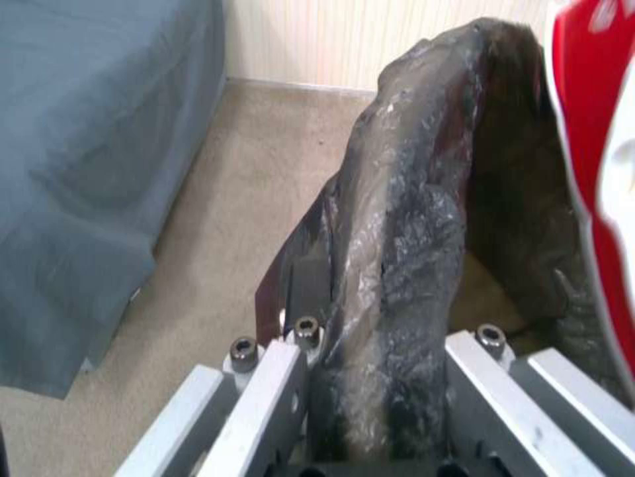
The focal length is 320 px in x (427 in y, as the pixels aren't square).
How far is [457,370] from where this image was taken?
0.276 ft

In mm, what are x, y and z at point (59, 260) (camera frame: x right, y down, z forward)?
(-280, 15, 349)

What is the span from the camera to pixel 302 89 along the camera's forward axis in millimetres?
1067

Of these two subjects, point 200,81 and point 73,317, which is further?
point 200,81

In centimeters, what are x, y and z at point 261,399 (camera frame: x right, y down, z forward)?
(-1.3, 2.8, 7.7)

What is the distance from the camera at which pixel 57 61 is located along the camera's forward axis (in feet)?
1.409

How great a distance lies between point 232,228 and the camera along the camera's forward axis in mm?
715

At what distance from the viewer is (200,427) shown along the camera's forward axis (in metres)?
0.078

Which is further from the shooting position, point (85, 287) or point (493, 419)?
point (85, 287)

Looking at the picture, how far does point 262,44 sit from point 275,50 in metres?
0.042

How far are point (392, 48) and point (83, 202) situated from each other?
89.1 cm

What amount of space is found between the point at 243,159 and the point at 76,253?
0.523 metres

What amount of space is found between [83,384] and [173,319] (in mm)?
151

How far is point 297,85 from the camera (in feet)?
3.490

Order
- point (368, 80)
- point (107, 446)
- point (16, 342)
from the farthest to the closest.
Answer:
1. point (368, 80)
2. point (107, 446)
3. point (16, 342)

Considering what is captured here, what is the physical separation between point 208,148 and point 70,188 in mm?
519

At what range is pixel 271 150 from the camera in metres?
0.881

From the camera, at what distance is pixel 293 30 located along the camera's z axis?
3.179 feet

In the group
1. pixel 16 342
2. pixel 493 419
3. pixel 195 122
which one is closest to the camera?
pixel 493 419

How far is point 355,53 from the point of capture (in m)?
1.002

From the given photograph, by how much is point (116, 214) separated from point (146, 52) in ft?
0.687

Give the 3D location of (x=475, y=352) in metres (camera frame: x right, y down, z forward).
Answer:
(0.043, 0.022, 0.087)
